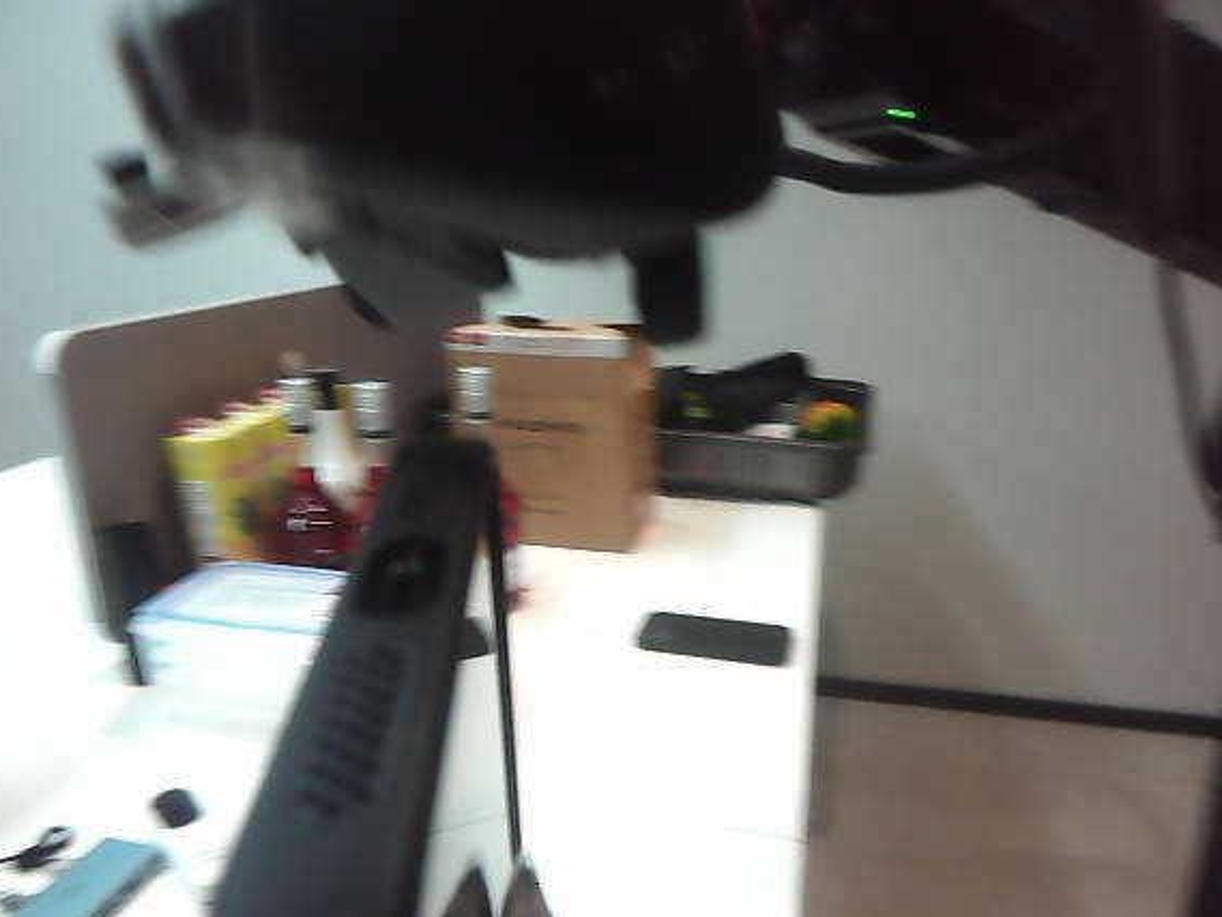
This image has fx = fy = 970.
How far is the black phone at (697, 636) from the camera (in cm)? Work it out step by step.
Actual span ≈ 15.3 cm
Edge pixels: (641, 629), (786, 647)
Span in pixels = √((786 − 641)² + (647 − 629)²) = 146 px
Distance = focal length × actual span / span in pixels = 970 × 15.3 / 146 = 101.7 cm
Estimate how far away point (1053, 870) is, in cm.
174.3
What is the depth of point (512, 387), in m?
1.278
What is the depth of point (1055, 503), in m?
2.051
